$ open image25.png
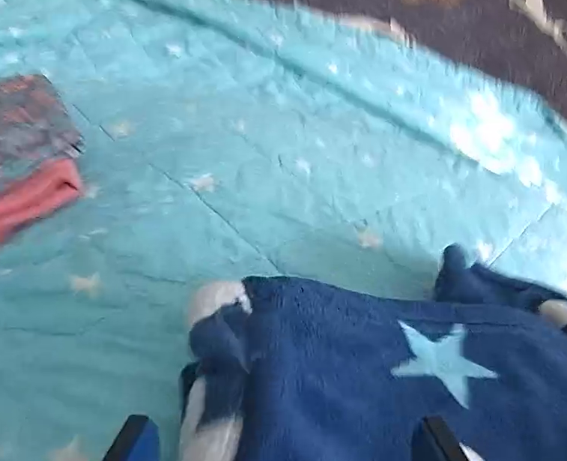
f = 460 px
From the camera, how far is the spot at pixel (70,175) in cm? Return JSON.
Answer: {"estimate_cm": 35.2}
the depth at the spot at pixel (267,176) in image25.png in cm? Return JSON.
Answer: {"estimate_cm": 38.6}
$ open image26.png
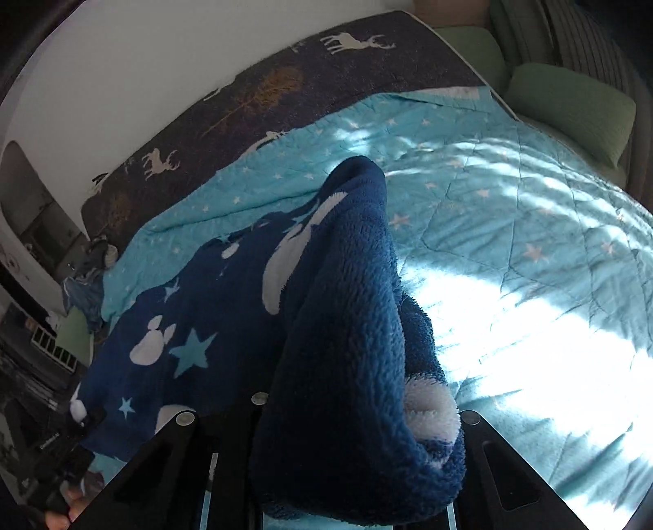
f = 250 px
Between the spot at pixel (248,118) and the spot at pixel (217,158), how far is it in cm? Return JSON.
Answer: {"estimate_cm": 17.0}
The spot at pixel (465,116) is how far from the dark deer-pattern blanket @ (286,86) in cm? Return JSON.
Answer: {"estimate_cm": 56.7}
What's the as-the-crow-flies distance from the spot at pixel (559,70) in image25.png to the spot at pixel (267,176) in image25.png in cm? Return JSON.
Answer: {"estimate_cm": 98.7}
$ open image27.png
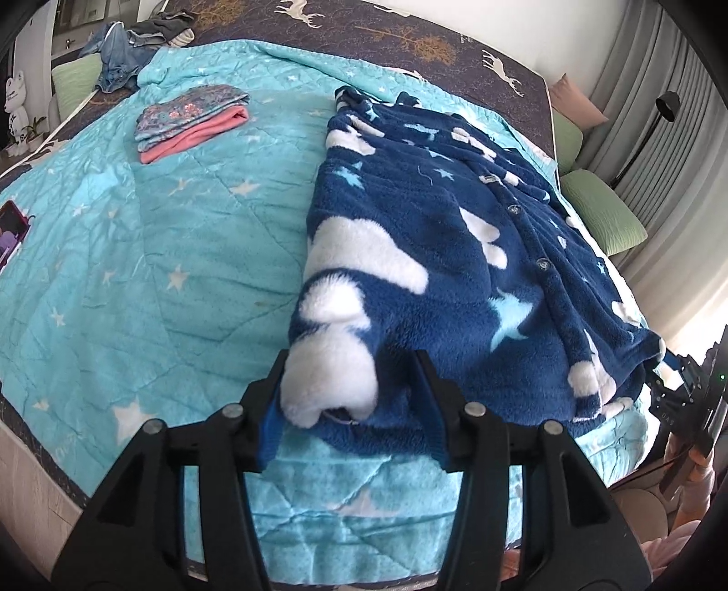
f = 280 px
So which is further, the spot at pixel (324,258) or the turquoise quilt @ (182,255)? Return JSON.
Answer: {"estimate": "turquoise quilt @ (182,255)"}
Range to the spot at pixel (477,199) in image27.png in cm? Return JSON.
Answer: {"estimate_cm": 24.8}
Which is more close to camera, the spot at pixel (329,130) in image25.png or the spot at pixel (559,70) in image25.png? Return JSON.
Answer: {"estimate": "spot at pixel (329,130) in image25.png"}
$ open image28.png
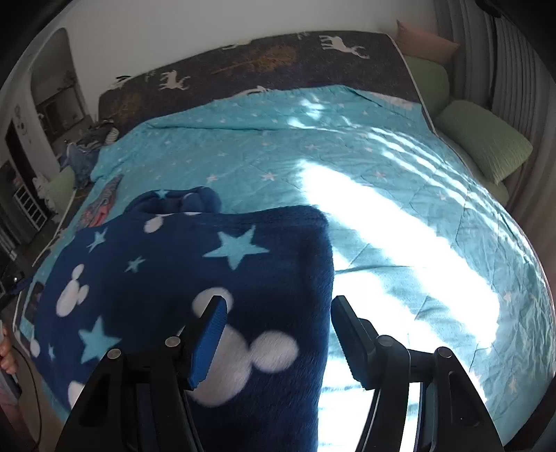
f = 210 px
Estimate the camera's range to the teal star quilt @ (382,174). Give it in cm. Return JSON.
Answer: {"estimate_cm": 35.5}
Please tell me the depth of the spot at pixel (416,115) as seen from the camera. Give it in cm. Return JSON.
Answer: {"estimate_cm": 60.7}
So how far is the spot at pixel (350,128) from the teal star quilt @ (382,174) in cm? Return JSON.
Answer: {"estimate_cm": 36.9}
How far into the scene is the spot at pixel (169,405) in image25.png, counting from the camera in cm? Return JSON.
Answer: {"estimate_cm": 20.1}
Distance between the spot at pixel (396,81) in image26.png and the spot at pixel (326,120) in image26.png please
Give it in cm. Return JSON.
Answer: {"estimate_cm": 26.8}
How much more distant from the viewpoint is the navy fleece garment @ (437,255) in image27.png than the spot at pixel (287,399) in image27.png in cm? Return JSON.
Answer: {"estimate_cm": 7.4}
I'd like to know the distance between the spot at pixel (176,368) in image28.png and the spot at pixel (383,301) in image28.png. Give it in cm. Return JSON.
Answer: {"estimate_cm": 19.8}
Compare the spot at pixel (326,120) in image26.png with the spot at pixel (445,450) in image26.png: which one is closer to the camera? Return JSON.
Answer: {"estimate": "spot at pixel (445,450) in image26.png"}
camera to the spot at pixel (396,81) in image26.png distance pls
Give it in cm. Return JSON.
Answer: {"estimate_cm": 55.1}
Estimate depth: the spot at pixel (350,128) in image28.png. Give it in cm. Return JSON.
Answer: {"estimate_cm": 61.8}
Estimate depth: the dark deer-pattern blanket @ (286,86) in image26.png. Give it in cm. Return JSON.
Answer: {"estimate_cm": 63.6}
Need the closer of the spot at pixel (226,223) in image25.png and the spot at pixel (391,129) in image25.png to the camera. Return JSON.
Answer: {"estimate": "spot at pixel (226,223) in image25.png"}
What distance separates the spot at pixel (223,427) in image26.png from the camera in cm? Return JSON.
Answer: {"estimate_cm": 6.4}
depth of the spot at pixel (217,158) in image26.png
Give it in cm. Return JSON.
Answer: {"estimate_cm": 69.5}
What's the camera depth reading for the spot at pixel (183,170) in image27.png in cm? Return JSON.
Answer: {"estimate_cm": 25.5}
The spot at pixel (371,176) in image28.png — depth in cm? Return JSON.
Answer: {"estimate_cm": 34.7}
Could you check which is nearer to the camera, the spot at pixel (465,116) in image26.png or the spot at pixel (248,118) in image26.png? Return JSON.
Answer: {"estimate": "spot at pixel (465,116) in image26.png"}
